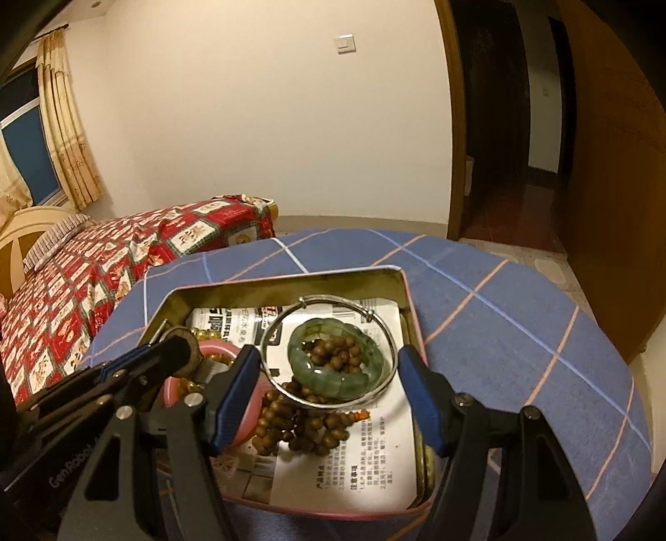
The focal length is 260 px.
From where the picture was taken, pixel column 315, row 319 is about 16 centimeters away.
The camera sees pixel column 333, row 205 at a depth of 137 centimeters.
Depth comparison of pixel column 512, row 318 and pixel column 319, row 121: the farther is pixel column 319, row 121.
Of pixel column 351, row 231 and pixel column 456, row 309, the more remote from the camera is pixel column 351, row 231.
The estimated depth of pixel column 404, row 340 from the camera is 17 centimeters.
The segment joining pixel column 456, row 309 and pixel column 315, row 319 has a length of 11 centimeters.
